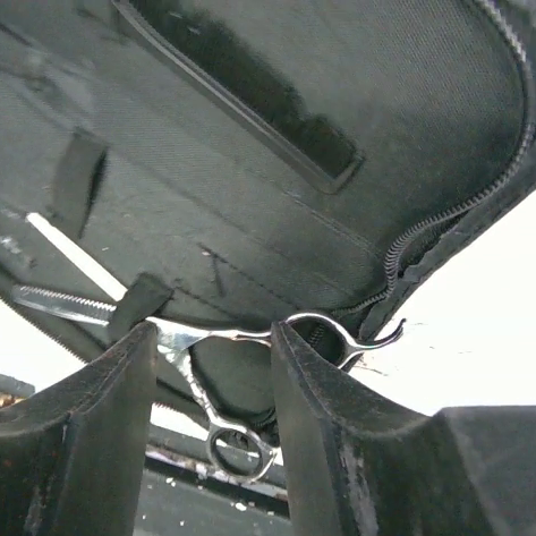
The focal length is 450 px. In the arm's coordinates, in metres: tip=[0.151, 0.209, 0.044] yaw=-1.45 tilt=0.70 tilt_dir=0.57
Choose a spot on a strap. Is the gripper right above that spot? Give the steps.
Strap: pixel (150, 294)
Going straight down, the gripper lands at: (240, 308)
Gap right in the picture ≈ -0.040 m
Gap up in the picture ≈ 0.001 m
Picture right, in the arm's axes = (cos(yaw), sin(yaw)) = (cos(-1.45), sin(-1.45)) = (0.121, -0.993)
Picture up, in the arm's axes = (-sin(yaw), cos(yaw)) = (0.993, 0.121)
Move = gap right * picture right + gap up * picture up = -0.040 * (0.121, -0.993) + 0.001 * (0.993, 0.121) = (-0.004, 0.040) m
Goal = tip + move = (0.151, 0.209) + (-0.004, 0.040) = (0.147, 0.249) m
Length of the move = sqrt((-0.004)^2 + 0.040^2) = 0.040 m
Lined up (within 0.02 m)? 0.040 >= 0.02, so no
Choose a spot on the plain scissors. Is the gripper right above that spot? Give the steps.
Plain scissors: pixel (177, 337)
Going straight down, the gripper lands at: (240, 308)
Gap right in the picture ≈ -0.027 m
Gap up in the picture ≈ -0.015 m
Picture right, in the arm's axes = (cos(yaw), sin(yaw)) = (cos(-1.45), sin(-1.45)) = (0.121, -0.993)
Picture up, in the arm's axes = (-sin(yaw), cos(yaw)) = (0.993, 0.121)
Move = gap right * picture right + gap up * picture up = -0.027 * (0.121, -0.993) + (-0.015) * (0.993, 0.121) = (-0.018, 0.025) m
Goal = tip + move = (0.151, 0.209) + (-0.018, 0.025) = (0.133, 0.234) m
Length of the move = sqrt((-0.018)^2 + 0.025^2) = 0.031 m
Lined up (within 0.02 m)? 0.031 >= 0.02, so no
